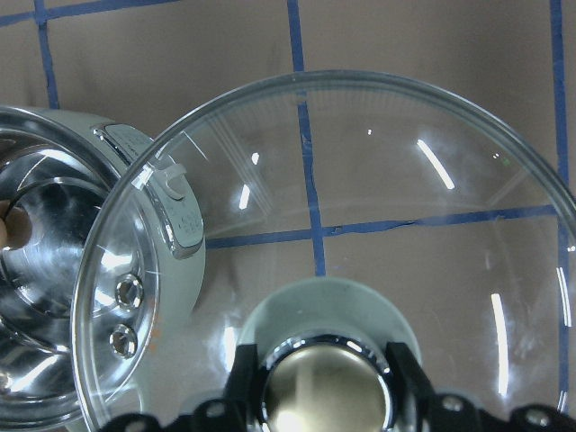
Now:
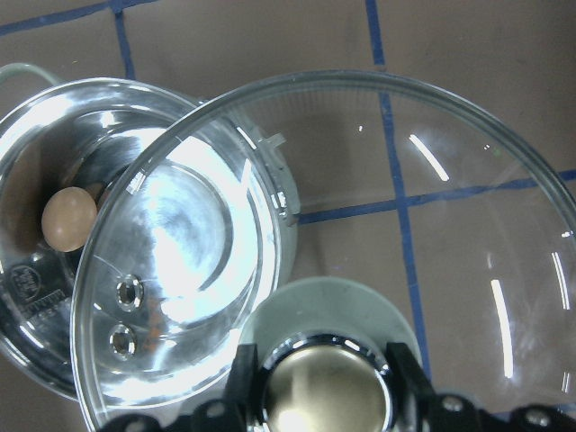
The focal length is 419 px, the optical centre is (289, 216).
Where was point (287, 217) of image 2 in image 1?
[176, 250]
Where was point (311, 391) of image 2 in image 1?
moved
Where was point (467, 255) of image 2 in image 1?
[379, 287]
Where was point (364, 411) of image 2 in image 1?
moved
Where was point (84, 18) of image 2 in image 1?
[7, 27]
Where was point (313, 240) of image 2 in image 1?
[229, 264]
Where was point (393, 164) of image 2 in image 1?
[311, 193]
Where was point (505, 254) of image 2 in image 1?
[416, 288]
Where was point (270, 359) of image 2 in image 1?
moved
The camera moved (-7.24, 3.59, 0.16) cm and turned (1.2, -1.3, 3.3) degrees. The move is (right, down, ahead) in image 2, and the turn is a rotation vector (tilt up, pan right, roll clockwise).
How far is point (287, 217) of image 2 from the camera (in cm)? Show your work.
Same point in image 1: (176, 250)
Lens distortion: small
Without the rotation = (176, 250) rotated by (-1.2, 1.3, -3.3) degrees = (188, 265)
Shift in x = 188 - 287 = -99 px
Pixels from centre = 188 - 289 = -101 px
Depth = (focal length * move right - pixels from centre * move ahead) / shift = (419 * (-7.24) - (-101) * 0.16) / (-99) = (-3033.56 - (-16.16)) / (-99) = -3017.4 / (-99) = 30.5 cm
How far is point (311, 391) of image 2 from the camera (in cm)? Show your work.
Same point in image 1: it moved, so can't triangulate
Depth by eye ≈ 13.2 cm
